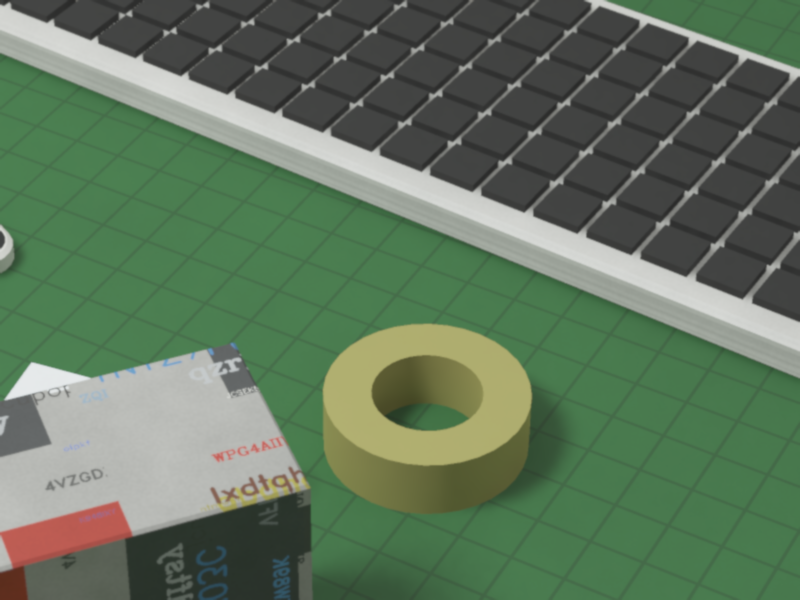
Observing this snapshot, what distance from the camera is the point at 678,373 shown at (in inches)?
29.34

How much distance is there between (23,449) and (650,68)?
32.0 cm

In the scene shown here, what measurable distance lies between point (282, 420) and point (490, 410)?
0.064m

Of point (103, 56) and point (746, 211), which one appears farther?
point (103, 56)

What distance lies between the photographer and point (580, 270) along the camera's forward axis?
0.767 meters

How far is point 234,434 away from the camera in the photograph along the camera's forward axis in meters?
0.596

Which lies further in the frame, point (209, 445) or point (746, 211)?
point (746, 211)

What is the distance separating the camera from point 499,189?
0.784 metres

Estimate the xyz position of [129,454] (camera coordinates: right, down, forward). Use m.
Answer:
(-0.064, 0.037, 0.590)

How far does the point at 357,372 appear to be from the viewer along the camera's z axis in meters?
0.715

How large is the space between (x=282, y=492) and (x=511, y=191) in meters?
0.226

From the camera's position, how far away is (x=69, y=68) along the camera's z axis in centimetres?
84.8

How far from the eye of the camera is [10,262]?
0.777 meters

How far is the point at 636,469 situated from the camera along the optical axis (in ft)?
2.342

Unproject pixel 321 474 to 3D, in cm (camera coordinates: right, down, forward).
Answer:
(-2.2, 5.0, 71.1)

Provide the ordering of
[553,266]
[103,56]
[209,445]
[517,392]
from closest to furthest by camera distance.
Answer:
1. [209,445]
2. [517,392]
3. [553,266]
4. [103,56]

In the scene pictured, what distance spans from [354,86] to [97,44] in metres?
0.092

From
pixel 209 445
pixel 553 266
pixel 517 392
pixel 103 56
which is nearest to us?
pixel 209 445

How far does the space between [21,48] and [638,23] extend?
0.696 ft

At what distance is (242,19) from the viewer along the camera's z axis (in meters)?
0.858

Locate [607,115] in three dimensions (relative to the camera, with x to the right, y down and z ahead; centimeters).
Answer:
(6.8, -6.0, 81.6)

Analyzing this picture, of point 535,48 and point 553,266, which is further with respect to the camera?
point 535,48

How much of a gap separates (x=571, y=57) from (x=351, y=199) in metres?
0.094
